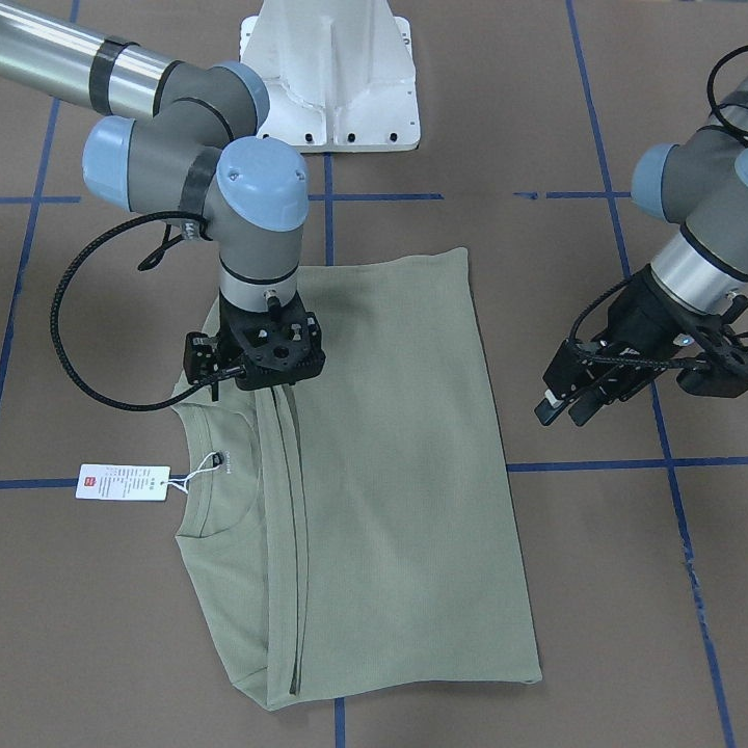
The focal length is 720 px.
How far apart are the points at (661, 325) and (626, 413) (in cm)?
28.0
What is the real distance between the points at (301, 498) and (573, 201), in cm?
56.8
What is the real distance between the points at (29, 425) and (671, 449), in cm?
76.5
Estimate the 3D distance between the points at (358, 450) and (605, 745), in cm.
39.9
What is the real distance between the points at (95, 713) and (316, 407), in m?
0.39
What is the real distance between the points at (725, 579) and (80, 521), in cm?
72.5
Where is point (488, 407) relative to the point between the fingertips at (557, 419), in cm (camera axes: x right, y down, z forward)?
-5.3, -0.7, 12.4
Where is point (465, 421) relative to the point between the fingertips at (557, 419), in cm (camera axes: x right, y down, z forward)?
-8.2, 0.9, 11.3
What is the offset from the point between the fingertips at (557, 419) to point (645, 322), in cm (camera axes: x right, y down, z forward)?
4.9, -9.1, -11.6
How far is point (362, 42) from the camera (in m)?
0.97
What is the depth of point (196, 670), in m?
0.75
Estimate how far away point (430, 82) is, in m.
1.09
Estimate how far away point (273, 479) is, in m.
0.81
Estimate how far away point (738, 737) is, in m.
0.73
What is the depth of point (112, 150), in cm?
60.6
